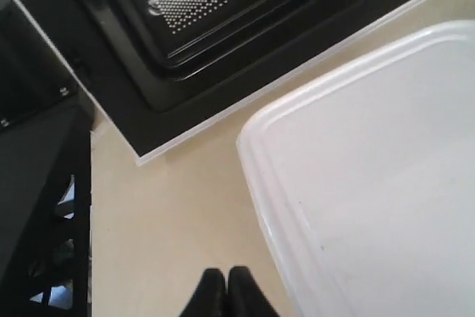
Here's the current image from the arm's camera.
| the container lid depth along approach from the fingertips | 5.1in. |
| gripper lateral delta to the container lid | 3.4in to the right. |
